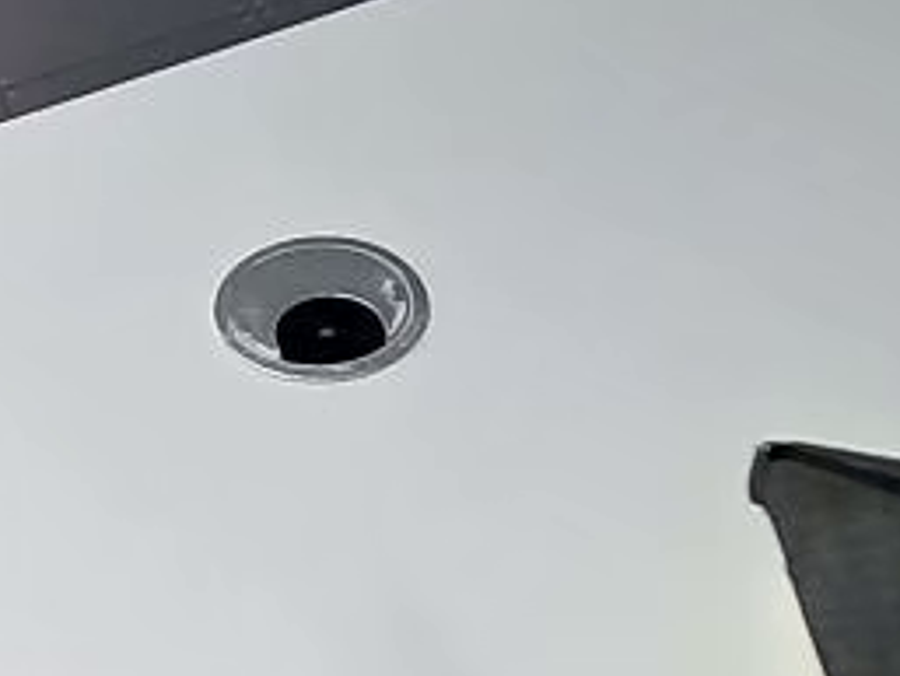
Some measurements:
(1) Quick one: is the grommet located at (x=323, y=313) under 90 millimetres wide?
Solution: yes
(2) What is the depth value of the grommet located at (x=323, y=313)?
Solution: ~314 millimetres
